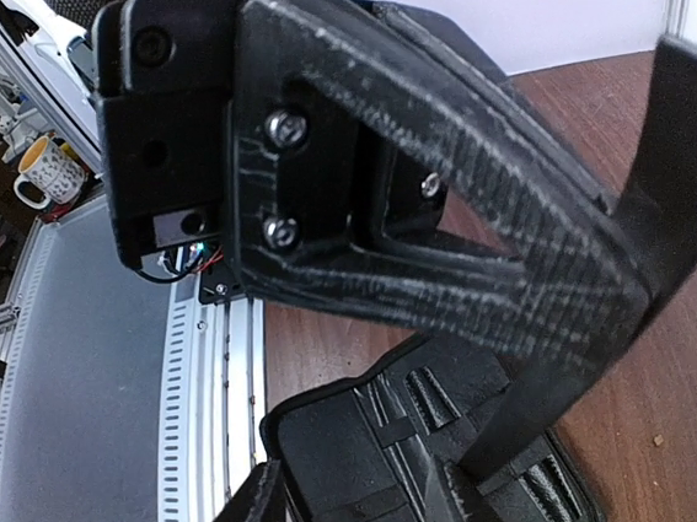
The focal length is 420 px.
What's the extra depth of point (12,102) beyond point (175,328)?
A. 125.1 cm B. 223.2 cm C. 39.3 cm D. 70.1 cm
C.

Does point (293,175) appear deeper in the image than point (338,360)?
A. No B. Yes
A.

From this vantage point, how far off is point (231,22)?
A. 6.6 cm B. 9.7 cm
A.

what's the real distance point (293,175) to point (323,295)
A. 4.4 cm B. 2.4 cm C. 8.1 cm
B.

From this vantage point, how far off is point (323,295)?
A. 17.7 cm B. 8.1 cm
B.

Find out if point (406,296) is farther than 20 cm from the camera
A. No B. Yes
A.

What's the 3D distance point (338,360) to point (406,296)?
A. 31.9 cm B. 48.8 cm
A.

